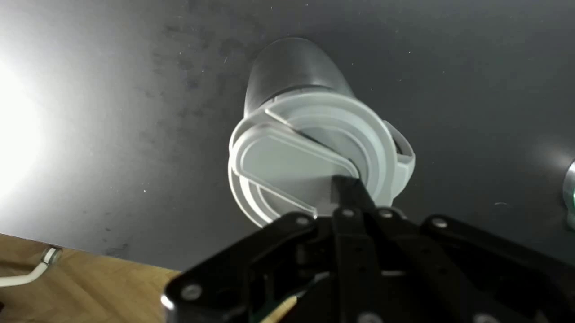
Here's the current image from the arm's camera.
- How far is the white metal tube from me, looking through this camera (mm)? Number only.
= 1302
